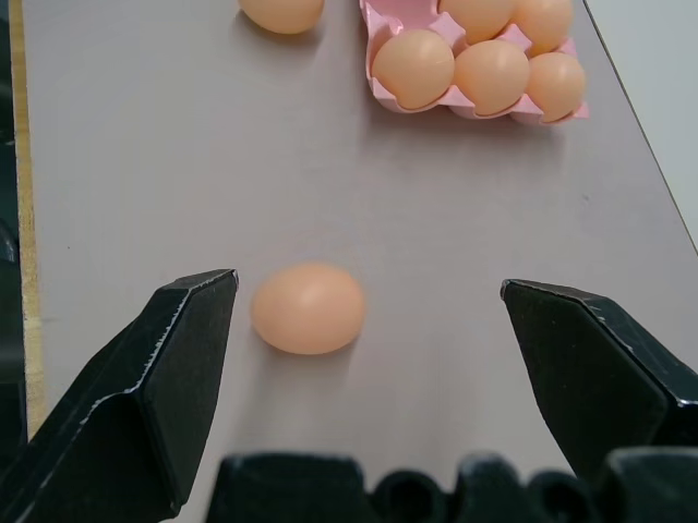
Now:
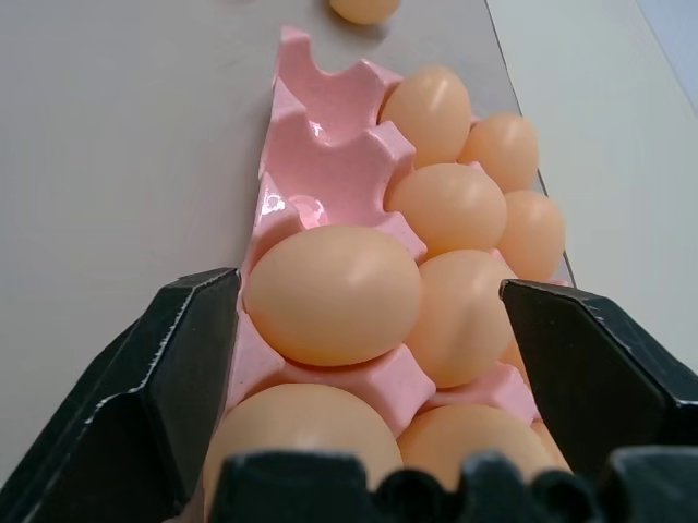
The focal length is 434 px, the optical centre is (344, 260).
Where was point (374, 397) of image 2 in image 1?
out of view
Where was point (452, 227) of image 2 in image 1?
out of view
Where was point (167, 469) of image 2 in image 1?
on the gripper
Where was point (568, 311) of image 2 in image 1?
on the gripper
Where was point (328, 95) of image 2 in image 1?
out of view
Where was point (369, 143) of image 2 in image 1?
out of view
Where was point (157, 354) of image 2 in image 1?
on the gripper
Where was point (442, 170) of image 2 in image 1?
out of view
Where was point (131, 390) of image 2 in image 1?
on the gripper
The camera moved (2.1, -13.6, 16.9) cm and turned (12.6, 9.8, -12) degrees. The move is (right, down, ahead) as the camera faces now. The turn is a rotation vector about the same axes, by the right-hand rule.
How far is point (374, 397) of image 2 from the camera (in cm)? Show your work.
In image 1: out of view, so can't triangulate
Depth ~ 11.4 cm
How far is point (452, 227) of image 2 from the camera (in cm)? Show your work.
In image 1: out of view, so can't triangulate
Depth ~ 14.7 cm
